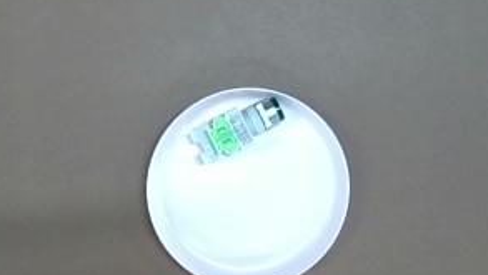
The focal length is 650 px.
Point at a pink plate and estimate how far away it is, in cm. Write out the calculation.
Location: (248, 185)
Edge pixels: (145, 189), (350, 189)
Size in pixels = 350 − 145 = 205 px
Physical size ≈ 18.7 cm
Distance from the camera = focal length × physical size ÷ size in pixels = 650 × 18.7 ÷ 205 = 59.3 cm
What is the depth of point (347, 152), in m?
0.599
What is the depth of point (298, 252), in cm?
59.9
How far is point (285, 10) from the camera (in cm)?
58.9
